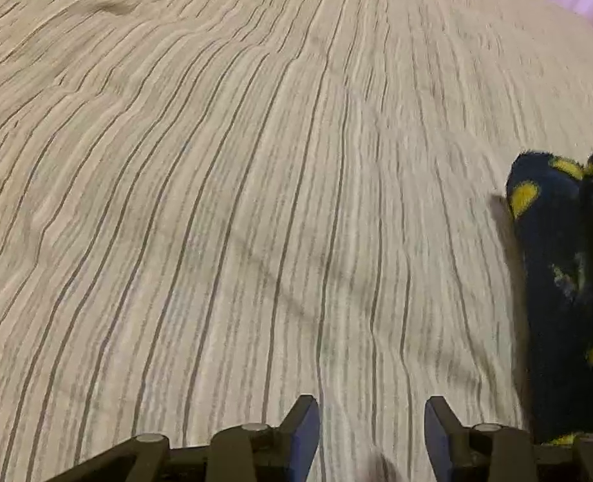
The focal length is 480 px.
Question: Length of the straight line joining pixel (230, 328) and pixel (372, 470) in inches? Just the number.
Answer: 3.2

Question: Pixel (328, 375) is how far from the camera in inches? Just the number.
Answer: 7.7

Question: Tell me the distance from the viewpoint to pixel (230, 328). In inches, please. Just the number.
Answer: 7.8

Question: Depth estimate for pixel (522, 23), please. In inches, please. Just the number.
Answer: 31.8

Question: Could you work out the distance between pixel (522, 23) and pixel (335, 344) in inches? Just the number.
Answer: 34.8

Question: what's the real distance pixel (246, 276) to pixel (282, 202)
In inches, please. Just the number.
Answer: 2.1

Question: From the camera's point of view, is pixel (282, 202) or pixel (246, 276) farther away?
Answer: pixel (282, 202)

